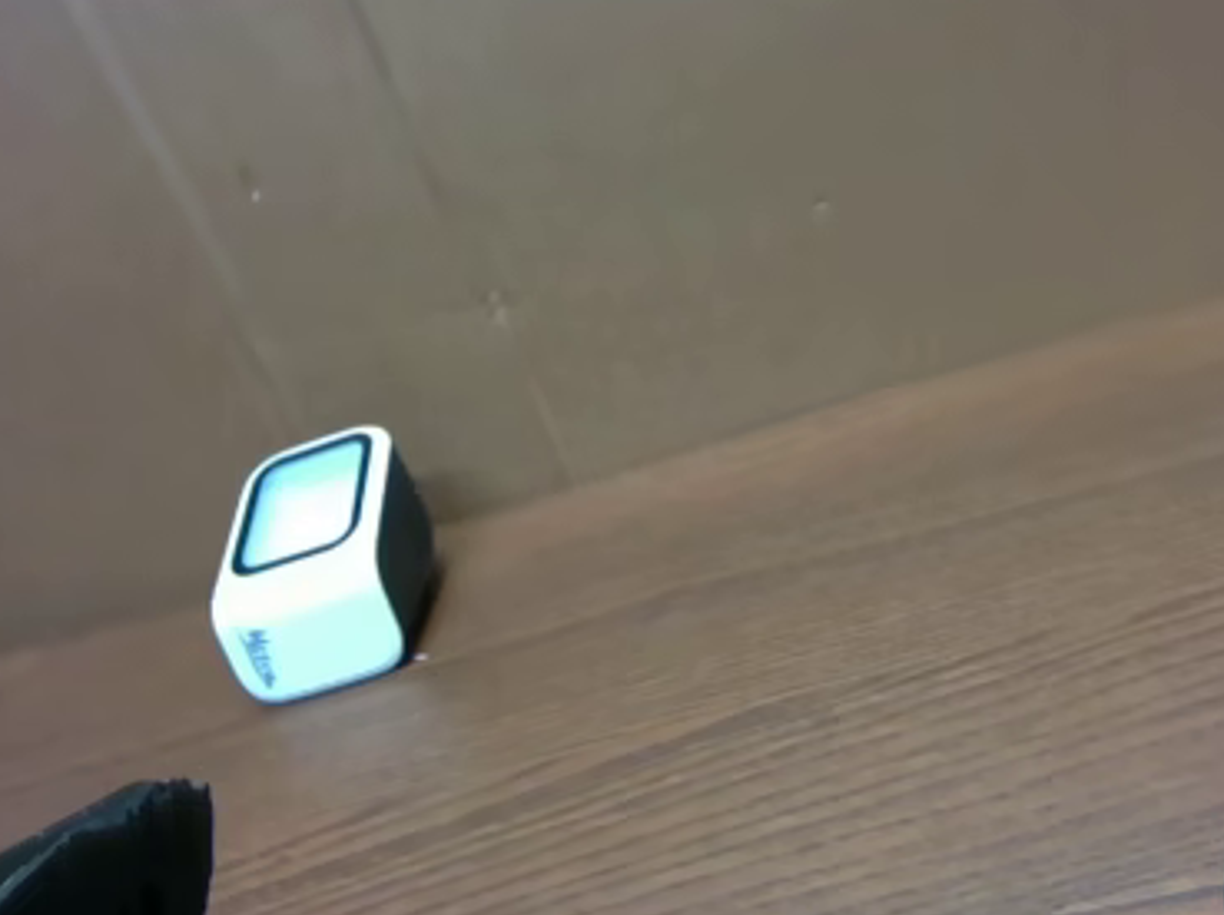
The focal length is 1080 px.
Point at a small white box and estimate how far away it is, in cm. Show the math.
Position in the image: (323, 591)
Edge pixels: (213, 601), (430, 529)
Apparent span = sqrt((430 - 213)^2 + (601 - 529)^2) = 229 px
True span: about 11.3 cm
Distance from the camera = focal length * true span / apparent span = 1080 * 11.3 / 229 = 53.3 cm
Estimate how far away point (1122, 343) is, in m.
0.579
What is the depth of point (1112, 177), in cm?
57.3
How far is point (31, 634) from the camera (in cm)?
72.4
